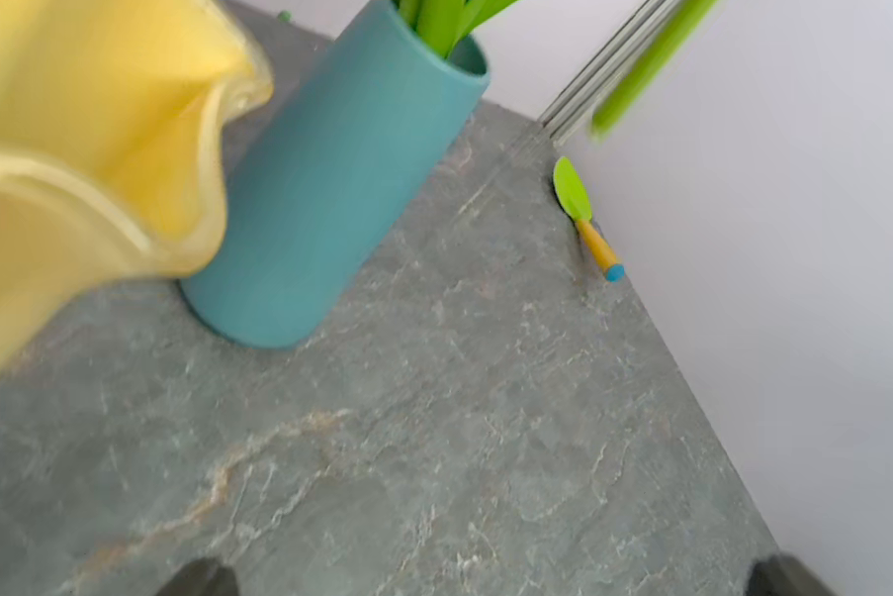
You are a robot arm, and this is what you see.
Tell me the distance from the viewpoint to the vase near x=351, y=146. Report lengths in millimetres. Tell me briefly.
Seen from the camera, the vase near x=351, y=146 lies at a depth of 339 millimetres.
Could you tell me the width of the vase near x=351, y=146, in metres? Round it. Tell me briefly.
The real width of the vase near x=351, y=146 is roughly 0.08 metres.
